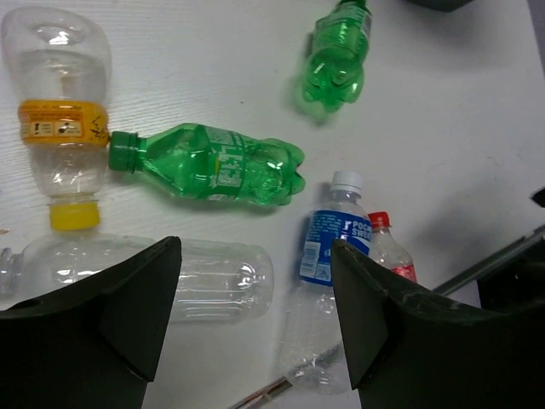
If a vertical crop line were drawn between the red-capped bottle at (387, 251) and the green bottle at (199, 161), which side, left or right, should you keep to retain the red-capped bottle at (387, 251)?
=> right
If tape were laid horizontally from the left edge of the picture, which would it reach only using more tape, the red-capped bottle at (387, 251) or the green bottle at (199, 161)?
=> the red-capped bottle
To crop the green bottle at (199, 161) out of the photo while keeping the red-capped bottle at (387, 251), which edge should you trim from: top or bottom?
=> top
